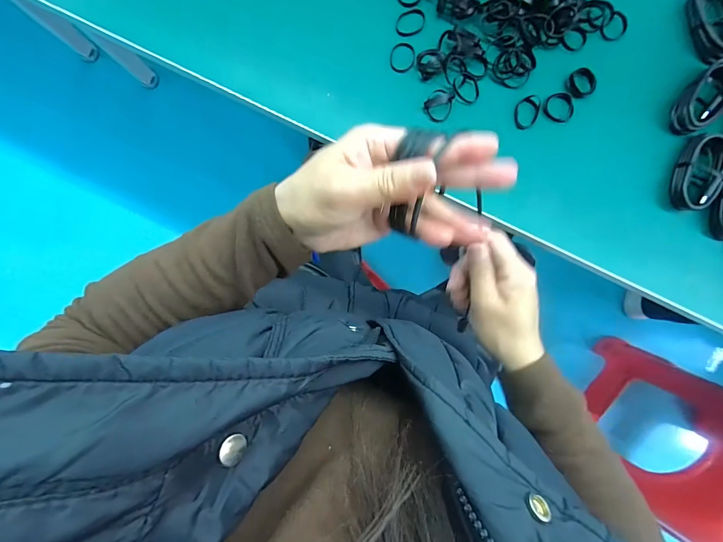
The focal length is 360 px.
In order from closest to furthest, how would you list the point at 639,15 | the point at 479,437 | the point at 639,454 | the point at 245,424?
the point at 245,424 → the point at 479,437 → the point at 639,15 → the point at 639,454

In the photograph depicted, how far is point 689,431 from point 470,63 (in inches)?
45.93

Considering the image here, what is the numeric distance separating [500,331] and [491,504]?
16.7 cm

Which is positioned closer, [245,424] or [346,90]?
[245,424]

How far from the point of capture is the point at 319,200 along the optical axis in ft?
0.704

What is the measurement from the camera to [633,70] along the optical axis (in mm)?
350

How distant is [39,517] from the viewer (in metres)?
0.081

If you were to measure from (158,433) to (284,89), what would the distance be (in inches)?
13.10

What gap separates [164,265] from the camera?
0.856 feet

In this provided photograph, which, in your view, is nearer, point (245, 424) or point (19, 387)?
point (19, 387)

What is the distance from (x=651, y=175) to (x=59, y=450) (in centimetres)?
47.5

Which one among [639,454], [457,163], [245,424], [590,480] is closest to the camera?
[245,424]

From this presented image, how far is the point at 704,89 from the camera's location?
0.345 m

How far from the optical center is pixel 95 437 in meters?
0.085

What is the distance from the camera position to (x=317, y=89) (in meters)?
0.348

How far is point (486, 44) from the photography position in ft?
1.113

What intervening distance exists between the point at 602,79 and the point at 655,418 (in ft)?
3.602

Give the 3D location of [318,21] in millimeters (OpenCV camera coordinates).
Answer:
(-42, -248, 357)

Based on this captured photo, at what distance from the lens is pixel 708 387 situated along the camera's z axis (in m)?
0.789

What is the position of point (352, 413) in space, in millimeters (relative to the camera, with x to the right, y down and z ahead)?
(-5, 77, 195)

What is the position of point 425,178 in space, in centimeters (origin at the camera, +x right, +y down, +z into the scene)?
(3.5, -5.1, 19.8)

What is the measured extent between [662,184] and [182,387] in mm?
452

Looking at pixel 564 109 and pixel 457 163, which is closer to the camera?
pixel 457 163
